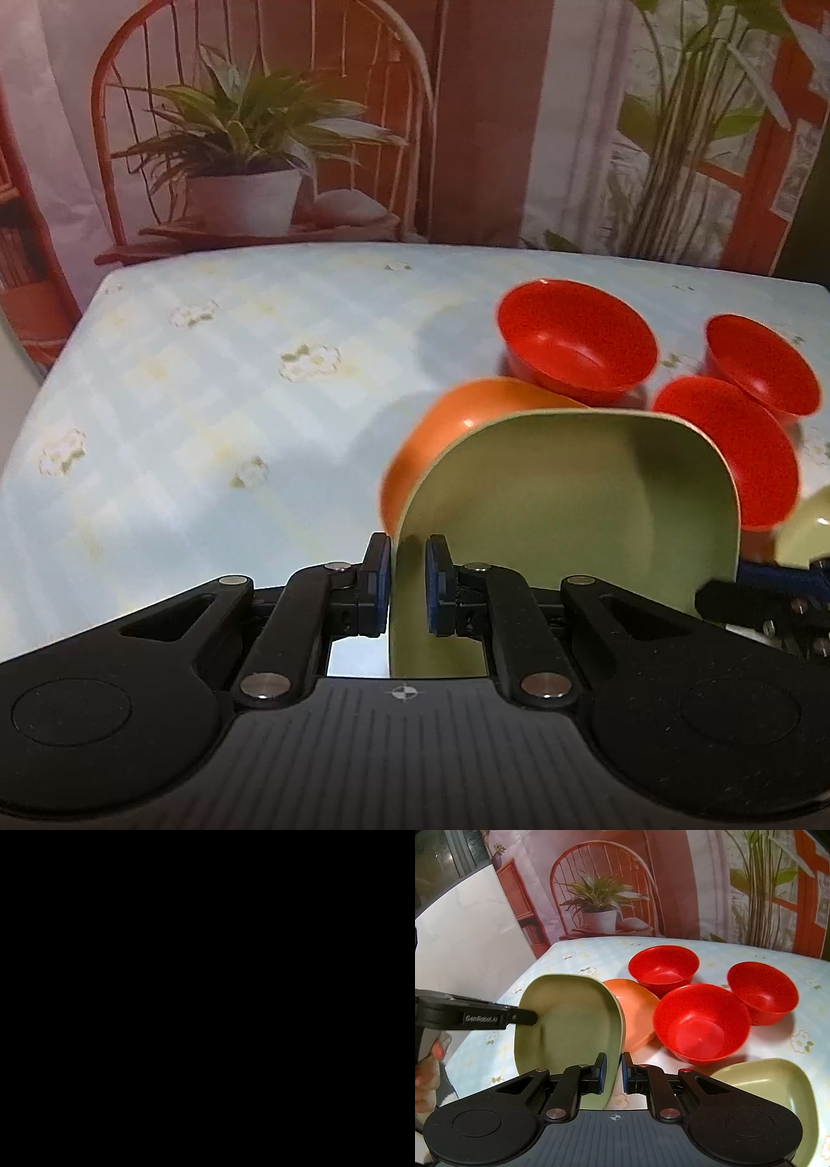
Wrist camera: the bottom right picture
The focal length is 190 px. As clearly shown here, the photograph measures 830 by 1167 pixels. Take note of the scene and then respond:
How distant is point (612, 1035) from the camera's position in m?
0.18

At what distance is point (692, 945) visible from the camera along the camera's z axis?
1.373ft

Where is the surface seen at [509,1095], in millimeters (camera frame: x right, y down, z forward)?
(-39, 32, 61)

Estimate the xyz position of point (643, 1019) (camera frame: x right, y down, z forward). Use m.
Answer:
(0.045, 0.011, 0.290)

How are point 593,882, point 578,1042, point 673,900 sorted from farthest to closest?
point 593,882 → point 673,900 → point 578,1042

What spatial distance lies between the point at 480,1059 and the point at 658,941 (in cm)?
50.1

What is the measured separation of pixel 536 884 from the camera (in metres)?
0.62

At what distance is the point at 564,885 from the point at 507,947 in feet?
2.03

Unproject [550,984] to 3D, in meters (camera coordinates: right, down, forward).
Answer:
(-0.070, -0.030, 0.206)

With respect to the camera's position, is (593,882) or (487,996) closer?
(593,882)

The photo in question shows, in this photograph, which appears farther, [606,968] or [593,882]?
[593,882]

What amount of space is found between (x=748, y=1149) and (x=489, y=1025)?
182 mm

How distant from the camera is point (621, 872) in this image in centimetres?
45.8

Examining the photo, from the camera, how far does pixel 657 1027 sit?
0.731 ft

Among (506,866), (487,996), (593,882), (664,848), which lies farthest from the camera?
(487,996)

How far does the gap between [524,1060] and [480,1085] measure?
19.7 centimetres

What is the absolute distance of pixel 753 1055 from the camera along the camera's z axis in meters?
0.20

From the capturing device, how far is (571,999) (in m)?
0.20

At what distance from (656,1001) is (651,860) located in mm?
405

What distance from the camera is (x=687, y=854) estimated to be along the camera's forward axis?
334 mm

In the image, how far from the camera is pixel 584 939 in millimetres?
601

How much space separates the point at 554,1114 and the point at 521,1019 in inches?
6.28

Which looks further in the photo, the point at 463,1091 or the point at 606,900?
the point at 606,900
